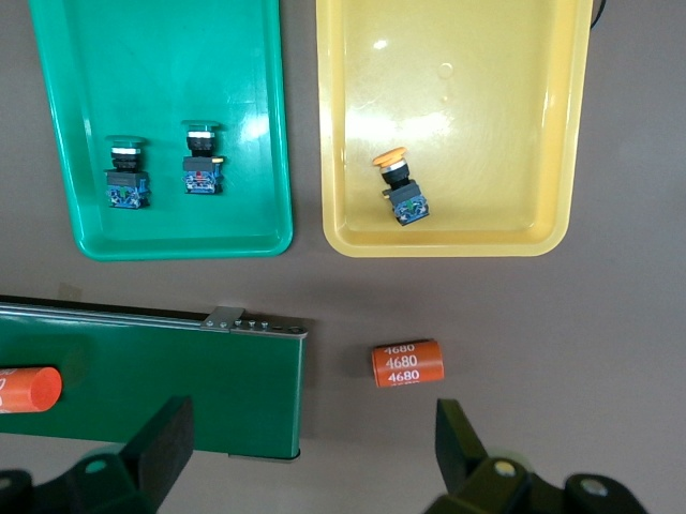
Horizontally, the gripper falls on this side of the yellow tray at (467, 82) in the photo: left
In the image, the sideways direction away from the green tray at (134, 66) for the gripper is right.
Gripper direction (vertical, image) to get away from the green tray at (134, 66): down.
